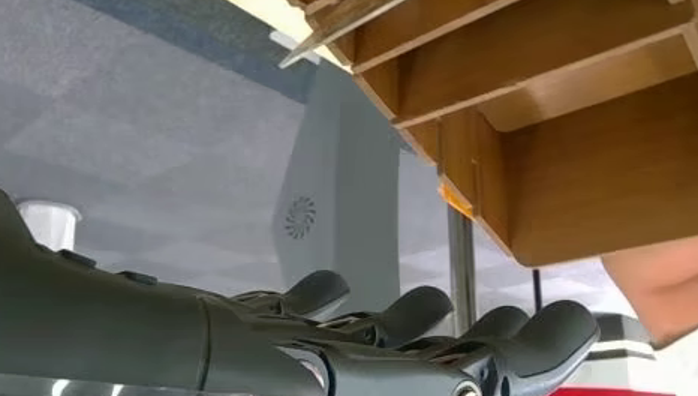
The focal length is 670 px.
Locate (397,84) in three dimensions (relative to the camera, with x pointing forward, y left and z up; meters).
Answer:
(0.249, -0.019, 0.043)

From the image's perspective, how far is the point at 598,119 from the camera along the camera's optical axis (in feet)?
0.948

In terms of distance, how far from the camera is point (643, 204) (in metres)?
0.262

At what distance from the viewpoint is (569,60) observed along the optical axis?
0.199 meters

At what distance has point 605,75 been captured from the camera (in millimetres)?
275

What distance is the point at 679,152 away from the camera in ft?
0.847

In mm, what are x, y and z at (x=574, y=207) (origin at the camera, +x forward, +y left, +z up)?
(284, -98, -4)

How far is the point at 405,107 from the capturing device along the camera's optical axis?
0.802 ft

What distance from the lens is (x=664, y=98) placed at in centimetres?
27.0

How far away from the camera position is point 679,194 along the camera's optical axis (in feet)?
0.831

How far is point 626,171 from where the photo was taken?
272mm
